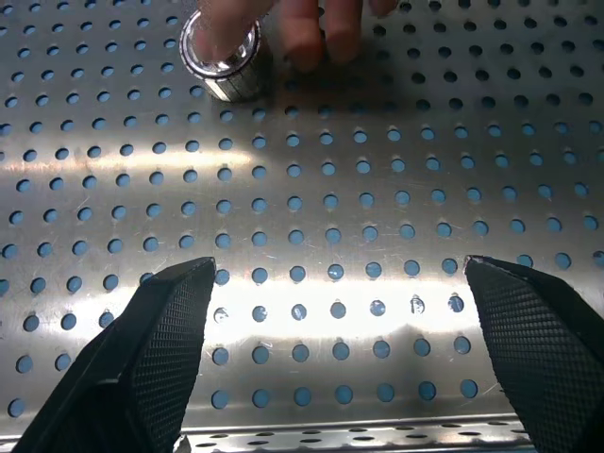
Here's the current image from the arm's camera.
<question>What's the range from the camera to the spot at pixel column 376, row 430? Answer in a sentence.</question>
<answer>The depth is 13.8 cm.</answer>
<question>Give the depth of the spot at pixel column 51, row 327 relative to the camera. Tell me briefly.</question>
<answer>15.4 cm.</answer>
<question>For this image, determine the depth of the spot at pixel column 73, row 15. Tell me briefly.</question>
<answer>21.1 cm, roughly.</answer>
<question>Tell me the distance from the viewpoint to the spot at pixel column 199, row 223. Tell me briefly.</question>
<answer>Roughly 16.8 cm.</answer>
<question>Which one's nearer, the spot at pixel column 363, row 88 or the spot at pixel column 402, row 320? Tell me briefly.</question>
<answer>The spot at pixel column 402, row 320, I think.</answer>
